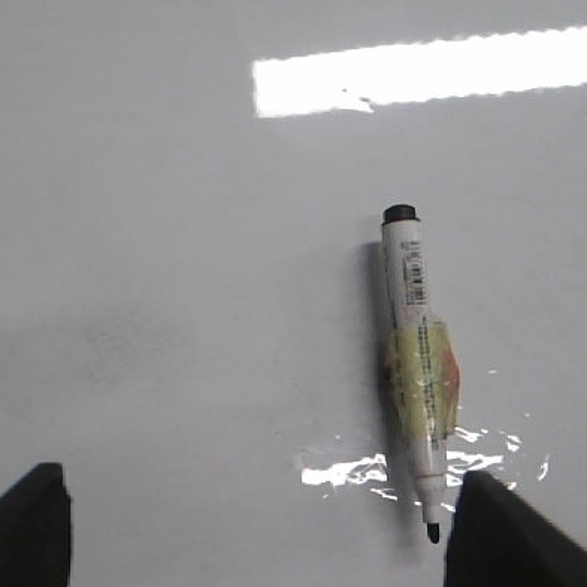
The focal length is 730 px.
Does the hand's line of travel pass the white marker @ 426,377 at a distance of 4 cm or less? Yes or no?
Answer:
no
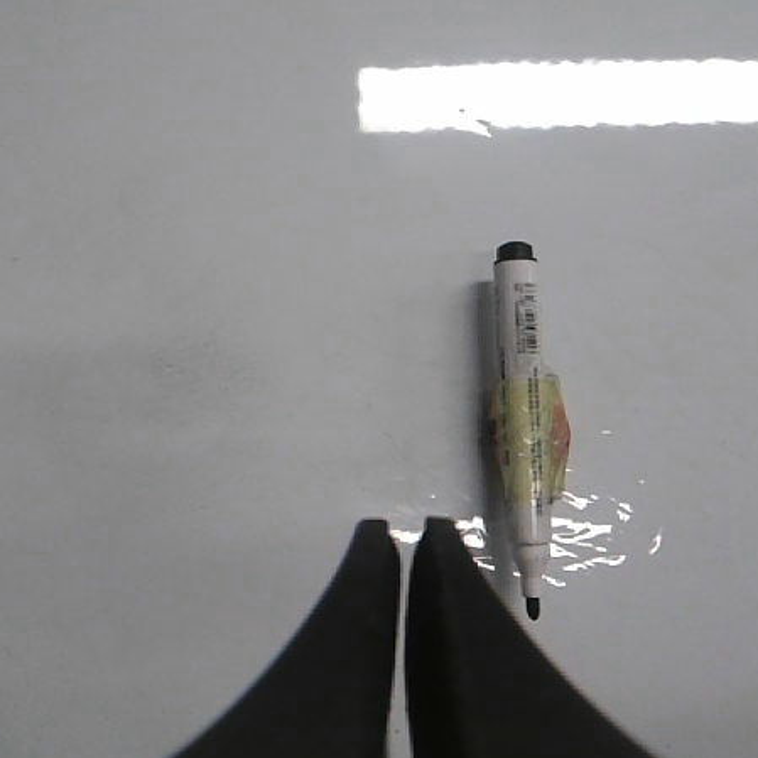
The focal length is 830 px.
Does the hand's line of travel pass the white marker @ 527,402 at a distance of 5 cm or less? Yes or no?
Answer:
no
